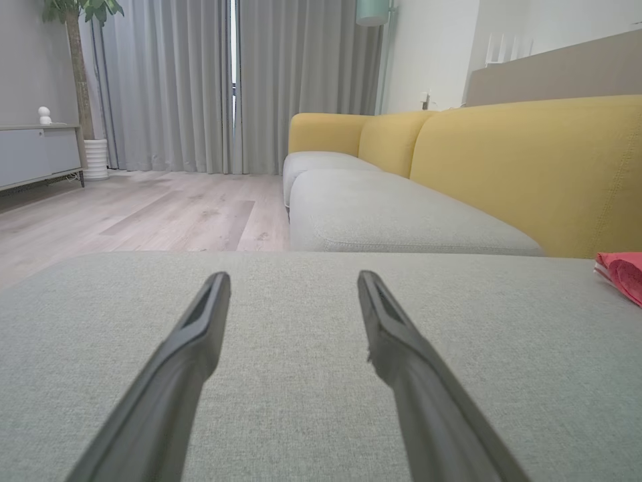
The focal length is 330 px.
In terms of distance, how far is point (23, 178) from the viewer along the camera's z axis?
6.172ft

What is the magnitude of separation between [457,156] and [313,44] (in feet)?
9.10

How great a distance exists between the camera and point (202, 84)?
338.8 cm

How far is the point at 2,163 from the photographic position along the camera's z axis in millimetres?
1712

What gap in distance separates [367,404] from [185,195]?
2.59 meters

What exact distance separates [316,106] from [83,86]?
2.23 m

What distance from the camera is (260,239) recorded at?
1666mm

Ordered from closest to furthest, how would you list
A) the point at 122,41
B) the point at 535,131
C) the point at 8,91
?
the point at 535,131
the point at 8,91
the point at 122,41

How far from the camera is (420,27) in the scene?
2522 millimetres

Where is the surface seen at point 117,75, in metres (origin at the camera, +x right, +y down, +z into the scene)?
(-2.130, -1.745, 3.266)

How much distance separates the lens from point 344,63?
11.501 ft

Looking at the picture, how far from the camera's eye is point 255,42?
10.971 ft

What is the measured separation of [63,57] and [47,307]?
354.1 centimetres

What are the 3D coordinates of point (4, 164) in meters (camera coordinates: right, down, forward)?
(-1.863, -0.459, 1.730)

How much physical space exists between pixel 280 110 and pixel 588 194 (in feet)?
10.79

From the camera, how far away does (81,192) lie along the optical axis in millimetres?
2375

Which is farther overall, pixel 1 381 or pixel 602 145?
pixel 602 145

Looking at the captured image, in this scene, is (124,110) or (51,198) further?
(124,110)

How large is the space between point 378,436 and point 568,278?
16.31 inches

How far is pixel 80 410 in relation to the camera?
202 mm

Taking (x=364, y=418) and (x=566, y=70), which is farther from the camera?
(x=566, y=70)

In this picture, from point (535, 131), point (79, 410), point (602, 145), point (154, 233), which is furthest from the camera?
point (154, 233)

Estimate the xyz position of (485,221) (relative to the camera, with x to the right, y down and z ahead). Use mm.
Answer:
(411, -47, 861)
